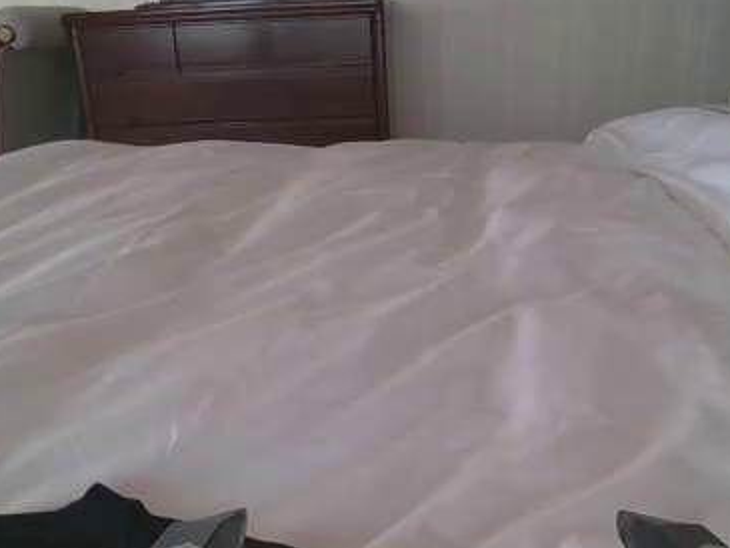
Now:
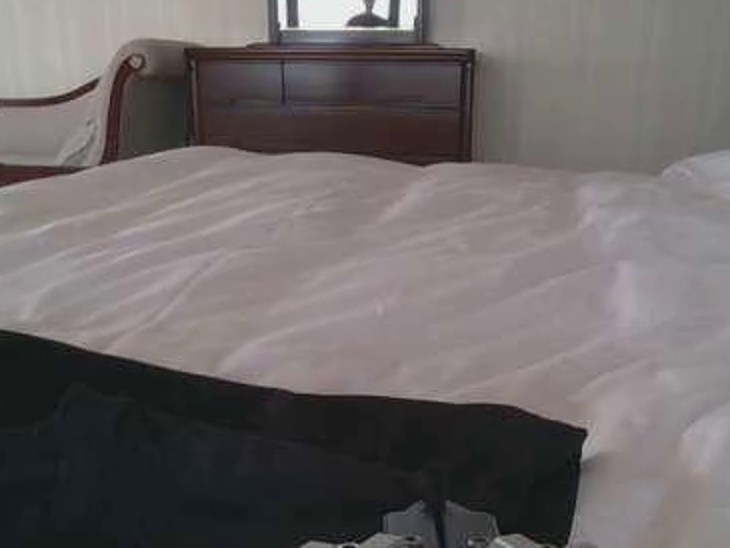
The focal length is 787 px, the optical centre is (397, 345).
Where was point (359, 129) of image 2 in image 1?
[264, 94]
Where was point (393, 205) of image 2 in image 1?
[255, 222]
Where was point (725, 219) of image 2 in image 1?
[654, 218]
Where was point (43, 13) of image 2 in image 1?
out of view
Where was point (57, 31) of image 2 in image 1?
out of view
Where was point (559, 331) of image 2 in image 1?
[426, 450]
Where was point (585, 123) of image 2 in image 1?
[509, 70]
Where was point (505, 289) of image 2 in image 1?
[362, 372]
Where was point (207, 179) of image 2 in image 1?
[43, 192]
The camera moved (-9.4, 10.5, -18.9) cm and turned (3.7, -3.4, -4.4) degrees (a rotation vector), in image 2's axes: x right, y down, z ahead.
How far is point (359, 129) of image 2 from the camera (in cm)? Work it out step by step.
Match in image 1: (264, 94)
Lens distortion: small
Corrected for the turn = (264, 94) rotated by (-3.7, 3.4, 4.4) degrees = (331, 143)
Parallax in x = 331 - 359 = -28 px
Pixels from centre = 331 - 397 = -66 px
Depth = (focal length × move right - pixels from centre × move ahead) / parallax = (787 × (-9.4) - (-66) × (-18.9)) / (-28) = (-7397.8 - 1247.4) / (-28) = -8645.2 / (-28) = 308.8 cm
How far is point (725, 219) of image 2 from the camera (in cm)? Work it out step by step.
Match in image 1: (654, 218)
Lens distortion: small
Corrected for the turn = (654, 218) rotated by (-3.7, 3.4, 4.4) degrees = (712, 290)
Parallax in y = 290 - 219 = 71 px
Pixels from centre = 290 - 345 = -55 px
Depth = (focal length × move down - pixels from centre × move ahead) / parallax = (787 × 10.5 - (-55) × (-18.9)) / 71 = (8263.5 - 1039.5) / 71 = 7224 / 71 = 101.7 cm
